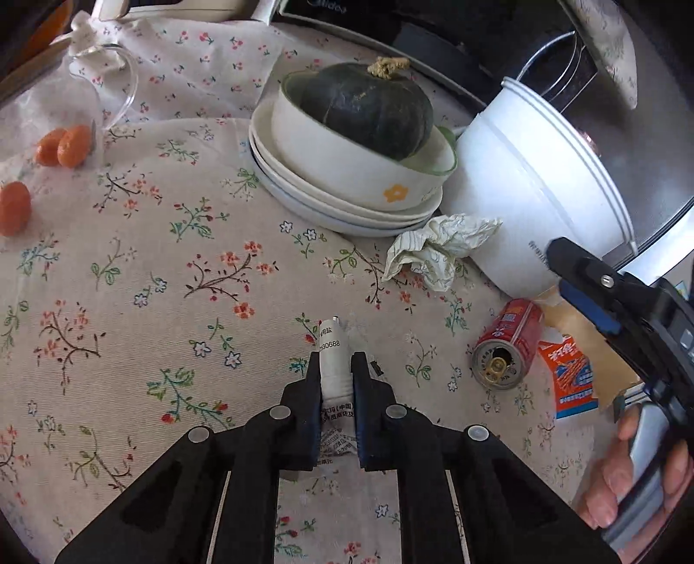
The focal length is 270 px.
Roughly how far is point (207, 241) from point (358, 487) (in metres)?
0.181

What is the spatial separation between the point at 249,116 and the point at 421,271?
277mm

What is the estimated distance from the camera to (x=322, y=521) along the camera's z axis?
0.108 meters

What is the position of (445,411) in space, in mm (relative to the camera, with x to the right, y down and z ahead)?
(79, 87, 173)

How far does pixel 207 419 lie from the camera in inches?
4.49

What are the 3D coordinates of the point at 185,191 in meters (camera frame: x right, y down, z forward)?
(-0.116, -0.077, 0.167)

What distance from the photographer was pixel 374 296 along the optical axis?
7.66 inches

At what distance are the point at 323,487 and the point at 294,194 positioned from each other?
0.588 ft

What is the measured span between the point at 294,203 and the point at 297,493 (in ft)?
0.596

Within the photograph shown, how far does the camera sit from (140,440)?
0.299 feet

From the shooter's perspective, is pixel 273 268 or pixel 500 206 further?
pixel 500 206

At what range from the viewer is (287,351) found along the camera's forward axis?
0.494ft

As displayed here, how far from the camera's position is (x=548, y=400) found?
9.39 inches

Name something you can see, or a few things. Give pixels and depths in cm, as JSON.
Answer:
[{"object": "floral counter", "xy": [129, 282], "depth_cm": 12.3}, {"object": "white printed packet", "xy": [334, 360], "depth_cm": 10.6}]

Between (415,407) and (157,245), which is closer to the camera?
(157,245)

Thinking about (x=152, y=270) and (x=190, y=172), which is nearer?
(x=152, y=270)

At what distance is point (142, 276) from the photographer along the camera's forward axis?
129 millimetres

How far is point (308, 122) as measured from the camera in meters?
0.136
